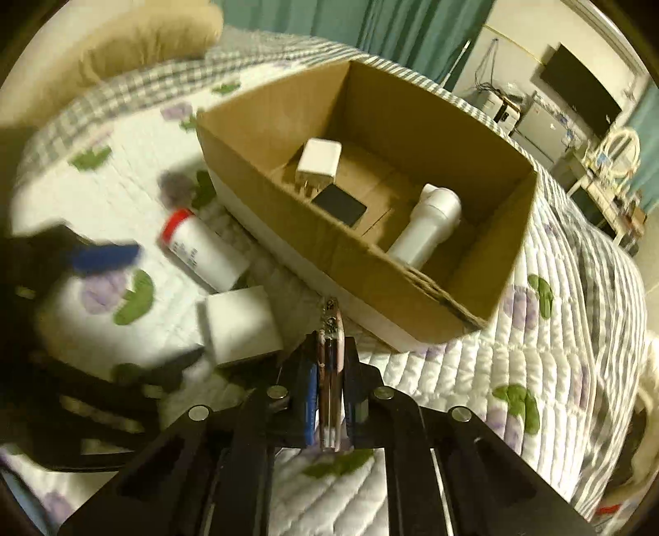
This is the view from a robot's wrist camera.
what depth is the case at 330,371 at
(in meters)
about 0.092 m
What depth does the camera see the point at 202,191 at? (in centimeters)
about 21.5 cm
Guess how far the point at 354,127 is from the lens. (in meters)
about 0.247 m
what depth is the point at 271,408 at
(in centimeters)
about 6.9 cm
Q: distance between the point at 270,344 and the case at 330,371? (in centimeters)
about 7.5 cm
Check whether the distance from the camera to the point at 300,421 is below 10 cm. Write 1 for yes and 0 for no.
1
